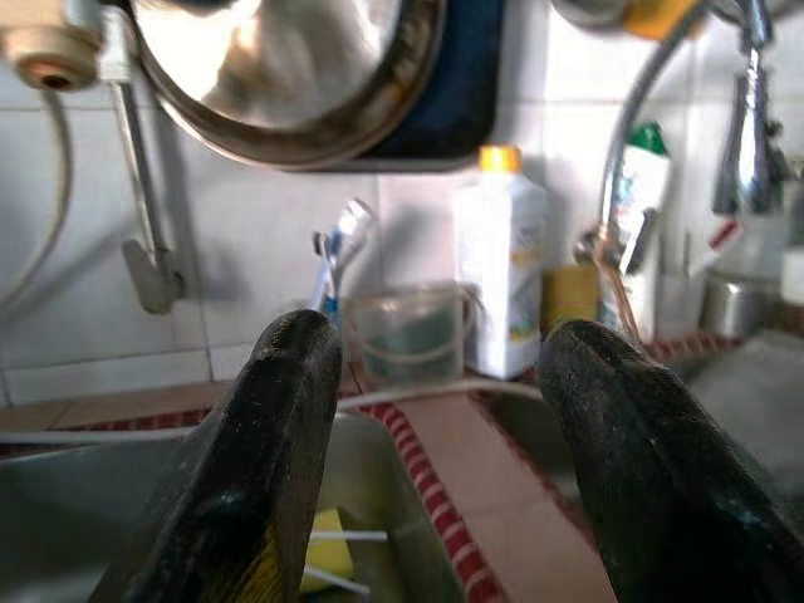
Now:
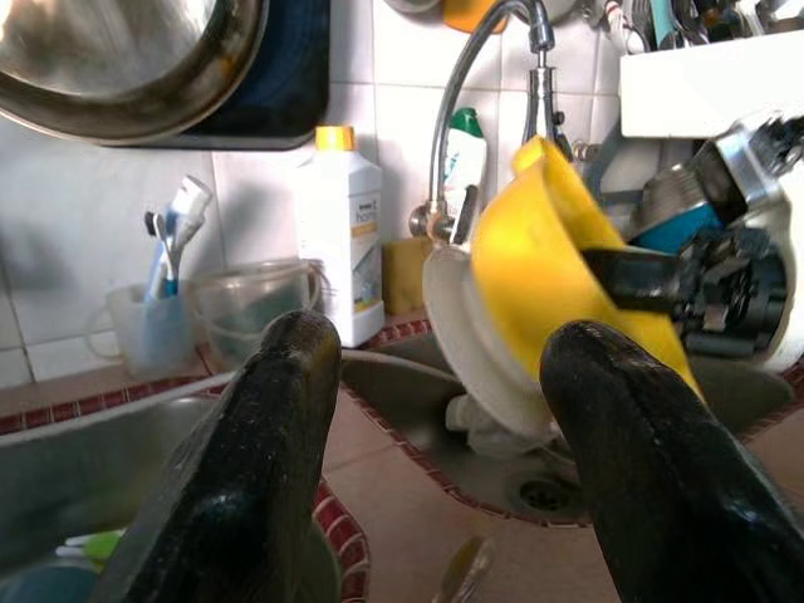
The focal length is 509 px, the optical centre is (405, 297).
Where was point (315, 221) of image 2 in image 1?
[474, 245]
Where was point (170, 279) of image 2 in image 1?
[331, 297]
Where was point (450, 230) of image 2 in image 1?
[620, 257]
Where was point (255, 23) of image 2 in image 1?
[427, 48]
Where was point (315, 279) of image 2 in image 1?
[471, 305]
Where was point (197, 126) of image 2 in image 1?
[367, 151]
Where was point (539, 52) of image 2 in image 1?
[752, 53]
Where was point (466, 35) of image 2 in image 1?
[654, 43]
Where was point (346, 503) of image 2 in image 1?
[489, 556]
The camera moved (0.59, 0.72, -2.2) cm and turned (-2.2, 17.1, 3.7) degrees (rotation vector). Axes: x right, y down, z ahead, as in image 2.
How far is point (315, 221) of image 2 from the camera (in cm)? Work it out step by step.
Same point in image 1: (474, 245)
Lens distortion: small
Corrected for the turn = (474, 245) rotated by (2.2, -17.1, -3.7) degrees = (317, 225)
Parallax in y = 225 - 221 = 4 px, too small to triangulate
Depth by eye: about 52.3 cm
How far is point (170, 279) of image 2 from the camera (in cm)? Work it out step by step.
Same point in image 1: (331, 297)
Lens distortion: small
Corrected for the turn = (331, 297) rotated by (2.2, -17.1, -3.7) degrees = (163, 287)
Parallax in y = 287 - 279 = 8 px, too small to triangulate
Depth by eye: about 46.3 cm
